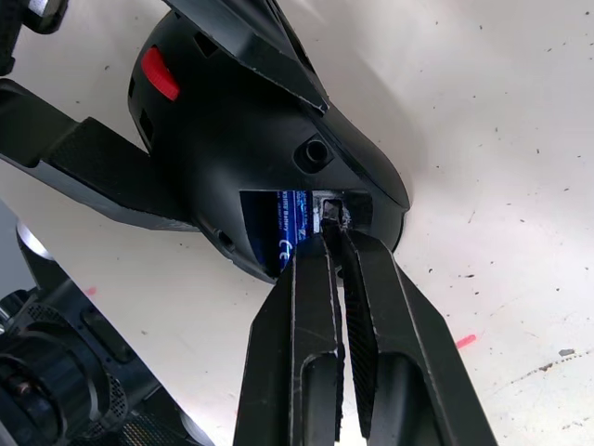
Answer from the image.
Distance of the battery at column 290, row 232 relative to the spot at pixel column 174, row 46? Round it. 0.07 m.
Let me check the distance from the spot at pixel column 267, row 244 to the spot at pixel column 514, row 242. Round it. 0.08 m.
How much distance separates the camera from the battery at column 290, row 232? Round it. 0.12 m.
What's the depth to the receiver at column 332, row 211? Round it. 0.11 m.
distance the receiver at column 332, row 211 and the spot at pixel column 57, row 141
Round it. 0.09 m.
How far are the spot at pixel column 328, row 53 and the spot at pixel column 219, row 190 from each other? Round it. 0.06 m.
